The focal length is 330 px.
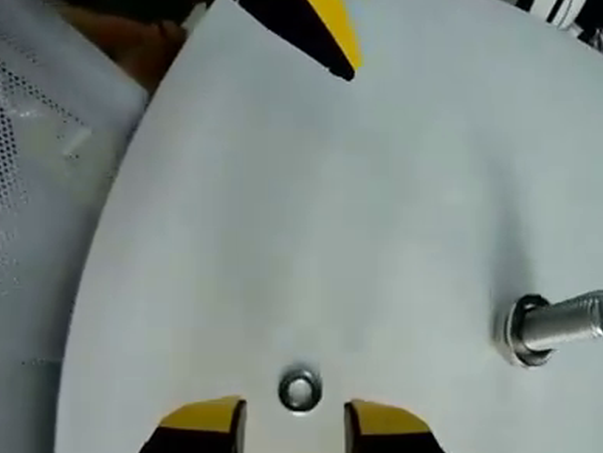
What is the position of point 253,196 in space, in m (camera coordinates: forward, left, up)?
(0.167, 0.024, 0.016)

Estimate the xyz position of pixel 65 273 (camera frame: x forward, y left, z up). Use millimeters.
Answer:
(170, 150, -27)

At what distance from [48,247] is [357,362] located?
0.190 meters

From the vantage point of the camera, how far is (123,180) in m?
0.174

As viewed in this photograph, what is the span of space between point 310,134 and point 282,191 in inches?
1.59

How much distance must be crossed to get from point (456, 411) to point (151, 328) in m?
0.152

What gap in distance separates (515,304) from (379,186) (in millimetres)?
91

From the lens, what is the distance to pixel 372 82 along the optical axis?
20.0 centimetres

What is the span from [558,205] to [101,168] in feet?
0.979

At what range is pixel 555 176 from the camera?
17.5 centimetres

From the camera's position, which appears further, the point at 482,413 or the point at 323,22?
the point at 482,413

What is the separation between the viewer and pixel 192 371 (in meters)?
0.133

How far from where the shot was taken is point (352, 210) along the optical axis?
0.164 metres

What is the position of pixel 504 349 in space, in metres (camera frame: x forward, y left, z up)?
(0.127, -0.098, -0.056)

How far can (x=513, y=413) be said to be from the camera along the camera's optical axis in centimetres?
12.1

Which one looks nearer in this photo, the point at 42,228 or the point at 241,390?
the point at 241,390

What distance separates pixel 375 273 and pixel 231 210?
0.255 ft

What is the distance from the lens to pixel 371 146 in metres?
0.179

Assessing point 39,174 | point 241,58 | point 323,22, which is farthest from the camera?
point 241,58

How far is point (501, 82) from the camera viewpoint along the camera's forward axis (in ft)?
0.683

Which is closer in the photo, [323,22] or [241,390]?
[323,22]

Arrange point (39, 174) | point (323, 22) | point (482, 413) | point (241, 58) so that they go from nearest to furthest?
point (323, 22), point (482, 413), point (39, 174), point (241, 58)

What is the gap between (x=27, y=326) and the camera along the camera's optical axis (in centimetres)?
14.9
